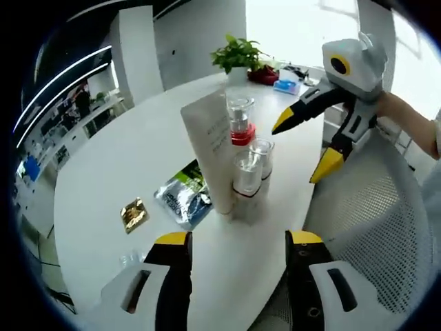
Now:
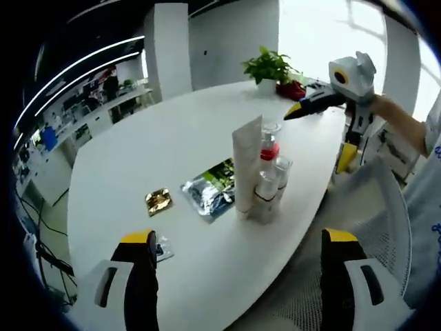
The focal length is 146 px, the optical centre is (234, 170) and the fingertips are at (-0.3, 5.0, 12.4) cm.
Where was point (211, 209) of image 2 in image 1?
[189, 215]
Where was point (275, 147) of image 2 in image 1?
[250, 128]
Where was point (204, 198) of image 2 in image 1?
[180, 203]
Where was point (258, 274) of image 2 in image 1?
[255, 285]
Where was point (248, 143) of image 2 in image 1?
[209, 122]
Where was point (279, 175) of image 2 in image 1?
[260, 162]
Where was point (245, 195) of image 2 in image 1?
[222, 192]
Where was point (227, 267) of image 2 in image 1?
[217, 281]
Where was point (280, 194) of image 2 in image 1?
[266, 186]
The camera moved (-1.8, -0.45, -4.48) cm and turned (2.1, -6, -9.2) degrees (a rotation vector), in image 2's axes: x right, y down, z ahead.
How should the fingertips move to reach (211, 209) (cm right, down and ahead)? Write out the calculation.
In image 1: (189, 215)
Lens distortion: too large to triangulate
Depth by eye ≈ 28.1 cm
Right of the camera ≈ -4.5 cm
Down from the camera ≈ 7.8 cm
Offset = (right, down, depth) - fingertips = (-4.5, 7.8, 28.1) - (-0.3, 5.0, 12.4) = (-4.2, 2.8, 15.7) cm
If I closed now, would that point be between the fingertips? no
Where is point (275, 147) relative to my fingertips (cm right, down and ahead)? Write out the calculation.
In image 1: (250, 128)
Lens distortion: small
With the camera's turn undone = (250, 128) rotated by (-2.1, 6, 9.2) degrees = (272, 137)
Parallax in y = 137 - 147 = -10 px
Pixels from centre = 137 - 170 = -33 px
Depth = (focal length * move down - pixels from centre * move ahead) / parallax = (146 * (-0.45) - (-33) * (-4.48)) / (-10) = (-65.7 - 147.84) / (-10) = -213.54 / (-10) = 21.4 cm
Right of the camera ≈ 6.2 cm
Down from the camera ≈ -3.3 cm
Offset = (right, down, depth) - fingertips = (6.2, -3.3, 21.4) - (-0.3, 5.0, 12.4) = (6.5, -8.3, 9.0) cm
If I closed now, would that point be between the fingertips? no
